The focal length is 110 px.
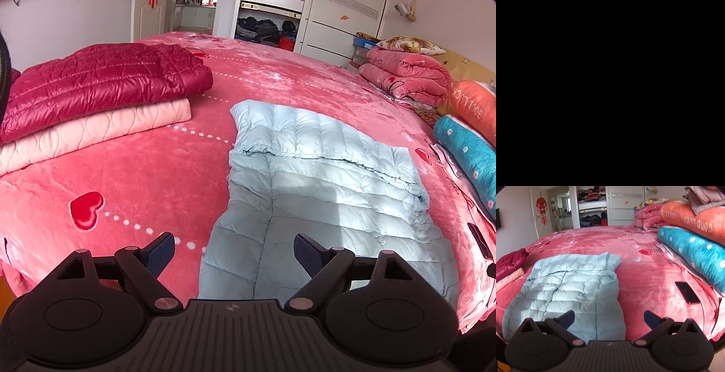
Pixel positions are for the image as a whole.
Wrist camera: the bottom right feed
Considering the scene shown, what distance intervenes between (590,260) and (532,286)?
26.9 cm

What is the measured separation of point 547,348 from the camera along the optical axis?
44 mm

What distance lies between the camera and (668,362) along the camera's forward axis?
0.036m

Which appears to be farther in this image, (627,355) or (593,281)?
(593,281)

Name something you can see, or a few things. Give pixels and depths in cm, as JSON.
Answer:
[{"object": "dark phone", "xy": [687, 292], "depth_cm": 30.7}]

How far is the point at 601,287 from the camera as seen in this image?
33.4cm

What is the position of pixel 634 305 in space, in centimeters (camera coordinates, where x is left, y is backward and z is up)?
(-6.8, -28.8, -5.2)

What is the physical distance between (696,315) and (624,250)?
484 mm

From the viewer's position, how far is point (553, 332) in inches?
2.58

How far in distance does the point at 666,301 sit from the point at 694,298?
0.380 ft

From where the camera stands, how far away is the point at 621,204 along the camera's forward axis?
6.178 ft

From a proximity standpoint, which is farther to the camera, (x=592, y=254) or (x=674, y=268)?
(x=592, y=254)

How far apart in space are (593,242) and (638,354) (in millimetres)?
774

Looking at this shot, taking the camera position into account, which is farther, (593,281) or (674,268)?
(674,268)

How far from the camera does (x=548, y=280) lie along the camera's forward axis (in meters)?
0.356

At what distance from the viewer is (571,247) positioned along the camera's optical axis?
67.6 cm

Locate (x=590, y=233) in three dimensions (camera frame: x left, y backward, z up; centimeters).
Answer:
(19.1, -96.6, 53.0)

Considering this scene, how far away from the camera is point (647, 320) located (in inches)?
4.56
